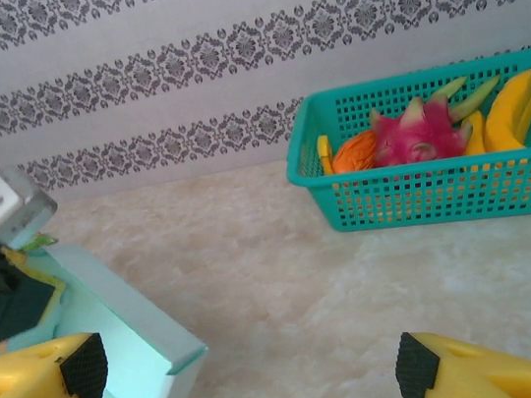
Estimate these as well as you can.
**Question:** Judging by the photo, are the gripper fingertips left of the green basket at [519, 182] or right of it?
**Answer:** left

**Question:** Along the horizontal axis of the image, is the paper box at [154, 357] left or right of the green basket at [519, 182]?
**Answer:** left

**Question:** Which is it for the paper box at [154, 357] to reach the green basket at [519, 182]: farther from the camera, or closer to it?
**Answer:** farther

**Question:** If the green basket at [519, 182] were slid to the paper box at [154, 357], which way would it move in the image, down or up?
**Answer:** down

